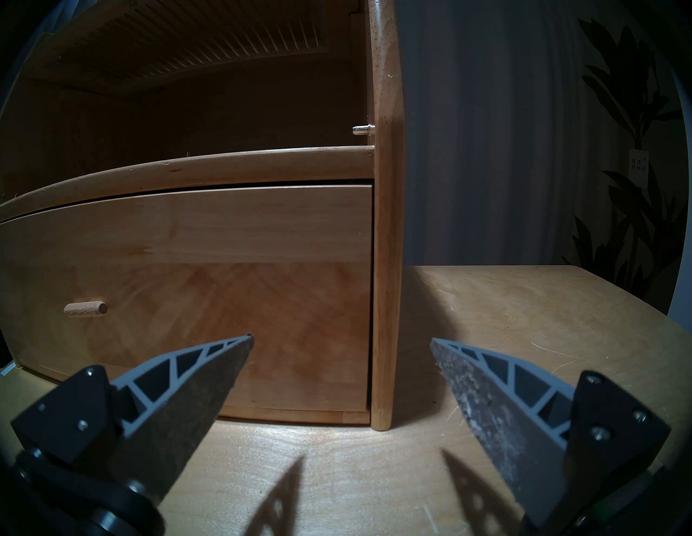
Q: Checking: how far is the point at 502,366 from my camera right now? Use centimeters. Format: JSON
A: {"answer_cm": 7.7}
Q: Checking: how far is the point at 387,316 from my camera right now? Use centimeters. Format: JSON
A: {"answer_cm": 13.6}
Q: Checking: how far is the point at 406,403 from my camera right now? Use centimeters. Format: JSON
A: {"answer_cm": 18.7}
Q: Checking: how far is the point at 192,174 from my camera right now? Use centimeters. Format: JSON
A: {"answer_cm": 11.9}
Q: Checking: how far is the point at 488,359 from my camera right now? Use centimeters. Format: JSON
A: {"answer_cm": 8.2}
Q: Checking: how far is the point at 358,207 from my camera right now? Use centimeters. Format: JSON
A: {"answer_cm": 12.0}
